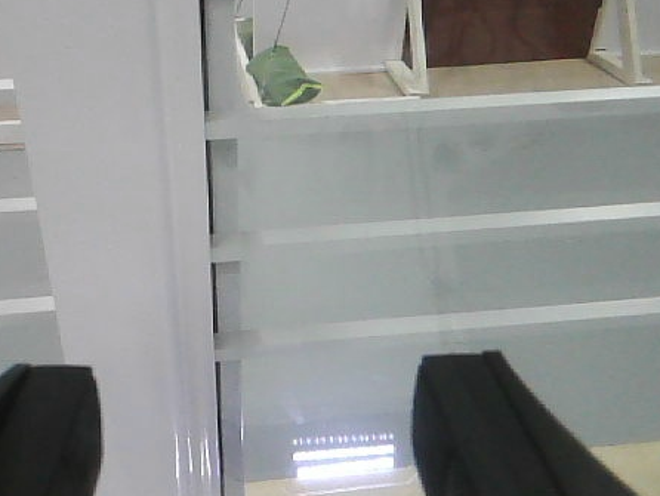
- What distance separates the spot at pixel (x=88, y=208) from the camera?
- about 31.4 centimeters
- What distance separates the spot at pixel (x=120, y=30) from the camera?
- about 28.2 centimeters
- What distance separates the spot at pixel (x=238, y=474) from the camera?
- about 47.9 centimeters
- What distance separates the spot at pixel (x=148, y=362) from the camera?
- about 36.4 centimeters
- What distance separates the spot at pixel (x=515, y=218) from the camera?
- about 38.6 centimeters
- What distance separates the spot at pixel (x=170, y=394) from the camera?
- about 37.7 centimeters
